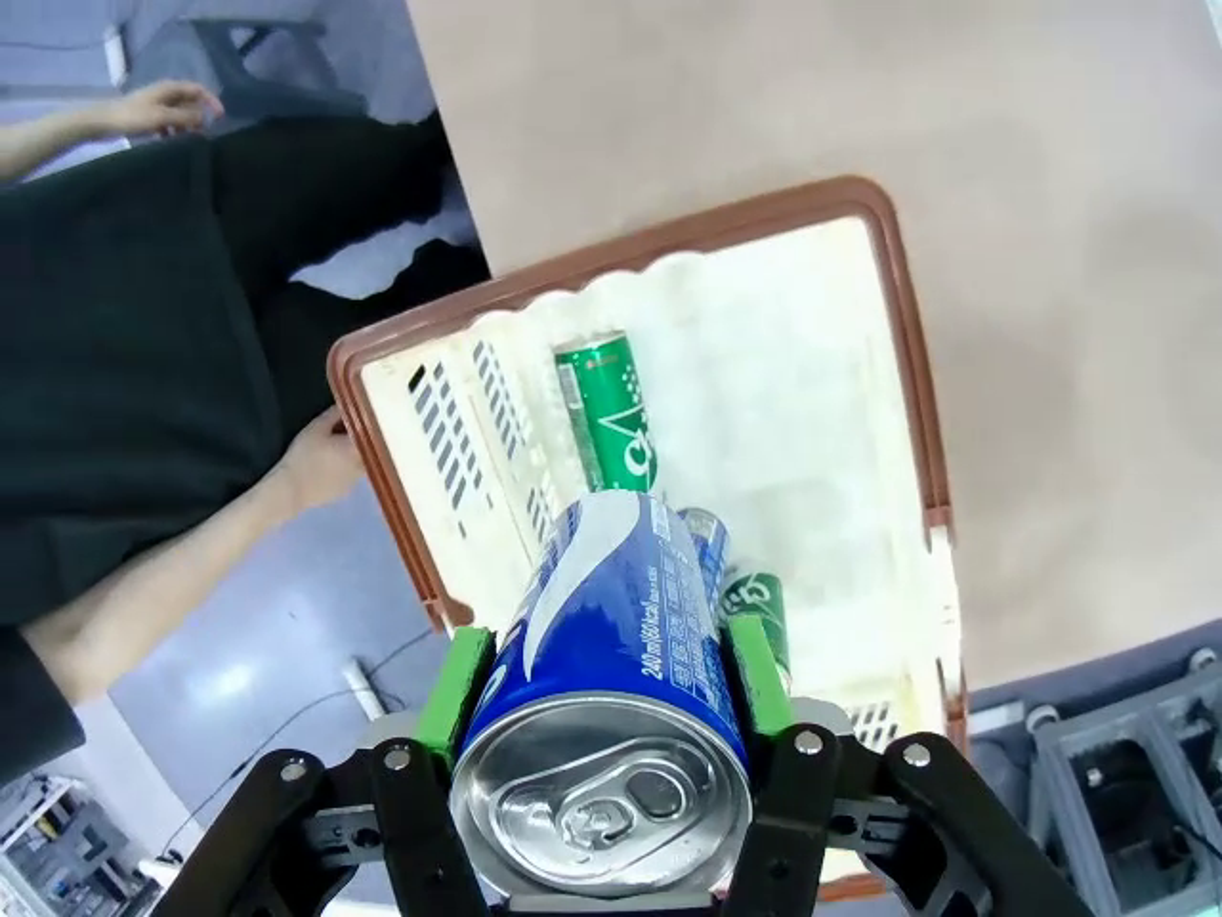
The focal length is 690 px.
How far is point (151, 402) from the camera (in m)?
0.502
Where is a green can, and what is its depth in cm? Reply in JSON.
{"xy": [608, 409], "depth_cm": 44.3}
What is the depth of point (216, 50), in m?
0.941
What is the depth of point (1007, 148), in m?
0.369
